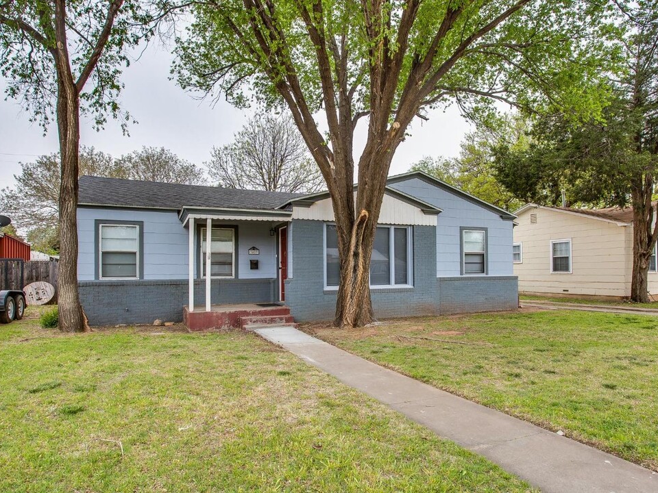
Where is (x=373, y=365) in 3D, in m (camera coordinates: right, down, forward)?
(0.60, 1.60, 5.55)

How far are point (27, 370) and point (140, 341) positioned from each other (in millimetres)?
2113

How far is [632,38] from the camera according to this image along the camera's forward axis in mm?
12521

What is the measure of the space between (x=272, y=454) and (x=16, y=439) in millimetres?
1962

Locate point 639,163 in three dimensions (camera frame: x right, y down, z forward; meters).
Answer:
(8.84, -2.37, 11.52)

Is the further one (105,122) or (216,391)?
(105,122)

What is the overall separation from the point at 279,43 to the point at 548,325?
799cm

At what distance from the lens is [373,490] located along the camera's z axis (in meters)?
2.39

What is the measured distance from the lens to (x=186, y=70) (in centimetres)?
1055

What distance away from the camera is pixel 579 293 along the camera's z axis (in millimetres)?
15871

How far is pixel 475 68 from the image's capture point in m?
10.7

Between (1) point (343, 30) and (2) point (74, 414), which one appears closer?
(2) point (74, 414)

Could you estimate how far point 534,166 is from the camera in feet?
46.1

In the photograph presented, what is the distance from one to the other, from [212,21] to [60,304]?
686cm

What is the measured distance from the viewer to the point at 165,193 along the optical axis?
441 inches

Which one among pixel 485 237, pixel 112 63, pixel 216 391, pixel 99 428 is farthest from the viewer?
pixel 485 237

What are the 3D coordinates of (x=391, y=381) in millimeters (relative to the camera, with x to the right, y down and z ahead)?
(725, 1554, 4741)

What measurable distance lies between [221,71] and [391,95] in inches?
187

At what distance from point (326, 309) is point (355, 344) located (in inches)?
114

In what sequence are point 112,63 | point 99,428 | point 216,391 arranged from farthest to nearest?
point 112,63 → point 216,391 → point 99,428

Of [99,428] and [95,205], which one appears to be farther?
[95,205]

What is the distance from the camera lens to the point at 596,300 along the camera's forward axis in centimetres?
1492

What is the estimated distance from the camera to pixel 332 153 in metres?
9.06
